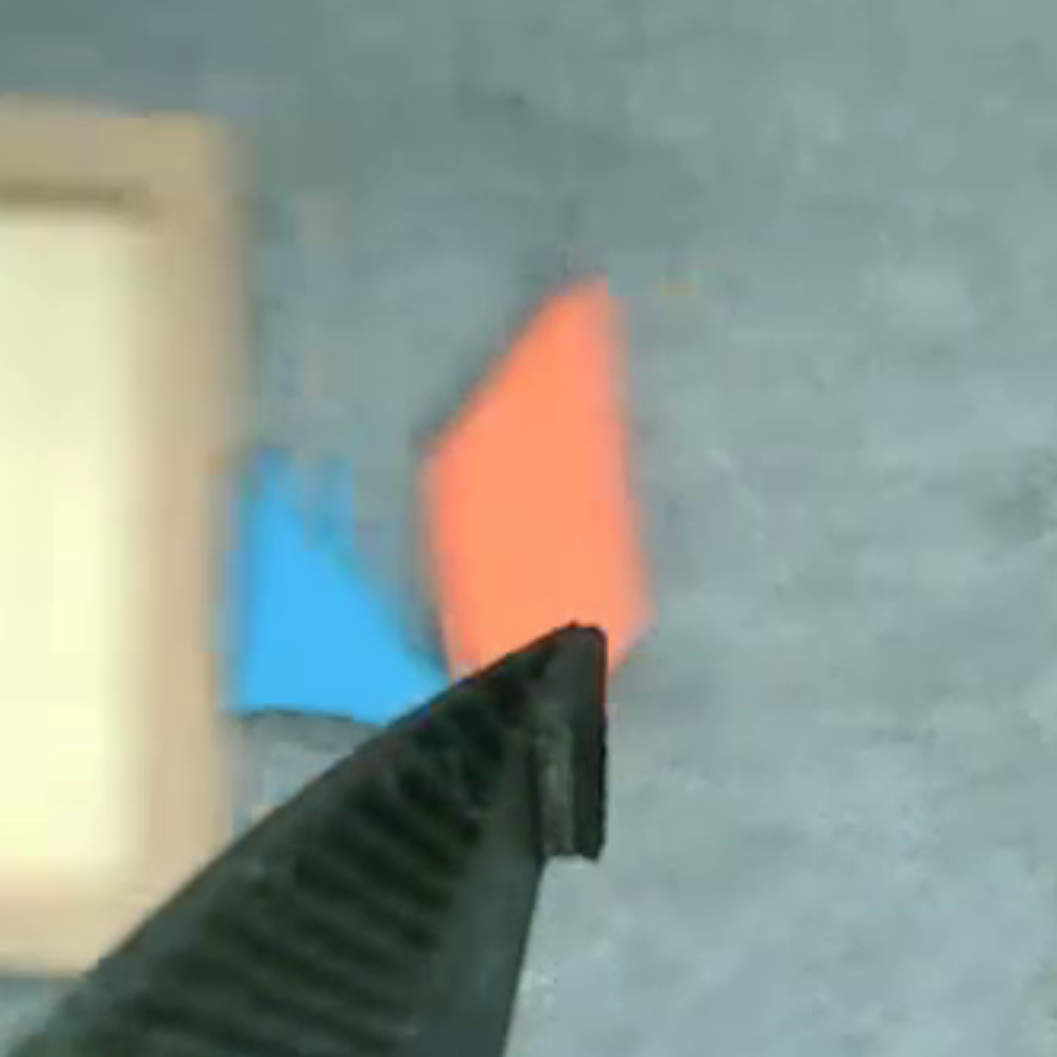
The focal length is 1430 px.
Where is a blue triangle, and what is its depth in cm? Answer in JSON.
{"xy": [304, 600], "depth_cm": 20.0}
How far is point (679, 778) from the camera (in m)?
0.209
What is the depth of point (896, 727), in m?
0.209
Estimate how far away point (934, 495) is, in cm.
20.8
